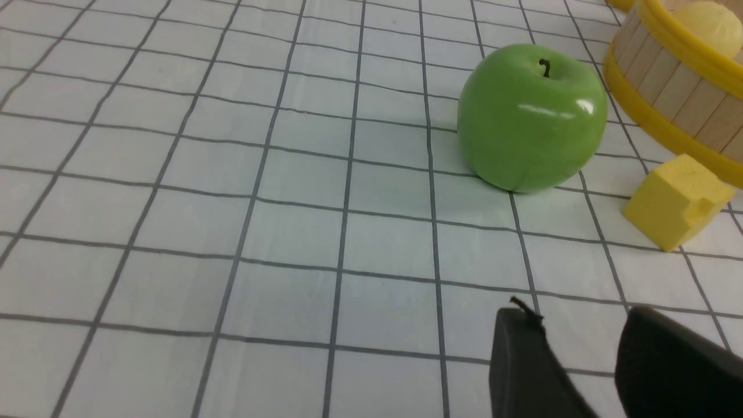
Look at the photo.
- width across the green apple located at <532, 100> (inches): 3.0
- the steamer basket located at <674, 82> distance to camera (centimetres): 35.1
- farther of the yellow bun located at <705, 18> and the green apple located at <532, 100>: yellow bun
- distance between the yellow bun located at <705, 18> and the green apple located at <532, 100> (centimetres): 21.7
